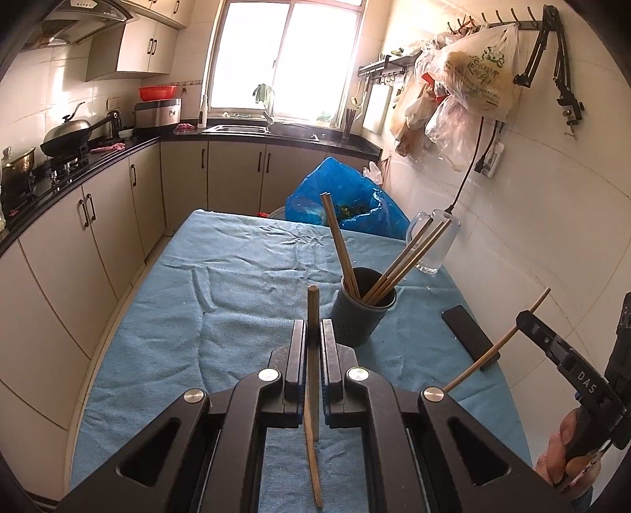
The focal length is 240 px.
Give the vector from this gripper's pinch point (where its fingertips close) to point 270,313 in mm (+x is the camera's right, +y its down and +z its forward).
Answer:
(-70, 46, 256)

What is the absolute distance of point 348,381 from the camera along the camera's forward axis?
0.076m

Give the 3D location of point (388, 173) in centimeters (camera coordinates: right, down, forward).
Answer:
(42.9, -52.1, 127.5)

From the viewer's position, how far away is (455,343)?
1.321 ft

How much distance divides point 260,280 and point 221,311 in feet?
0.337

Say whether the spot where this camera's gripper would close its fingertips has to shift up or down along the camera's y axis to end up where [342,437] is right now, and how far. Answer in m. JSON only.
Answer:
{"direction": "down", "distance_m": 0.182}

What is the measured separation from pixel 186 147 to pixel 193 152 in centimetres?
5.6

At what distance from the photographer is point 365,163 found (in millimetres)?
1429

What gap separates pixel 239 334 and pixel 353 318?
17.0 centimetres

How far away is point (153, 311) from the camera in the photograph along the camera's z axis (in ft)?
1.074

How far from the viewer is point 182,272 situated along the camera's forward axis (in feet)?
1.346

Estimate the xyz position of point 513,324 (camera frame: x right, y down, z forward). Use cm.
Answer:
(51.0, 15.3, 44.7)

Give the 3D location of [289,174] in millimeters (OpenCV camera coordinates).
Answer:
(-152, -564, 1446)

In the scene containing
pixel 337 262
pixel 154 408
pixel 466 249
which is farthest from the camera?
pixel 466 249

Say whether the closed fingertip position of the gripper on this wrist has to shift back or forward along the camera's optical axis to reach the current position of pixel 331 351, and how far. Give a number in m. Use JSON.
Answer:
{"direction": "back", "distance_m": 0.038}

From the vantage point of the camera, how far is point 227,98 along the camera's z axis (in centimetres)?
160.8

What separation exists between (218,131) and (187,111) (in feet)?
2.074

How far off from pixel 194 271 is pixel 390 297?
349mm

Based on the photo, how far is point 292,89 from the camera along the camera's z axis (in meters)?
1.613

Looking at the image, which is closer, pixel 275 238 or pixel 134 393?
pixel 134 393

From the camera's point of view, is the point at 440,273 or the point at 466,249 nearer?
the point at 440,273

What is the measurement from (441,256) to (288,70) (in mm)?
1892

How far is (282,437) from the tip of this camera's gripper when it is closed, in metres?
0.204

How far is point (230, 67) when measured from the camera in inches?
56.09

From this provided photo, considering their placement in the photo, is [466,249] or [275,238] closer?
[275,238]

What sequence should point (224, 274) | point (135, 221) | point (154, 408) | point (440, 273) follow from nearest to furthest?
point (154, 408) < point (224, 274) < point (440, 273) < point (135, 221)

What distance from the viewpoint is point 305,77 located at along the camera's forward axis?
5.085 feet
